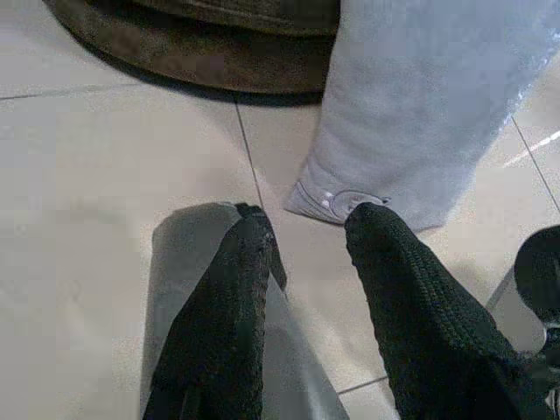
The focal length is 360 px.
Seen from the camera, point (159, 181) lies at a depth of 22 in.
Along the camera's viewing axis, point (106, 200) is 21 in out.
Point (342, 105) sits 17 in from the camera.
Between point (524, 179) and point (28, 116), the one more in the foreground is point (28, 116).
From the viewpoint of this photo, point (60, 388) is 18 in away.
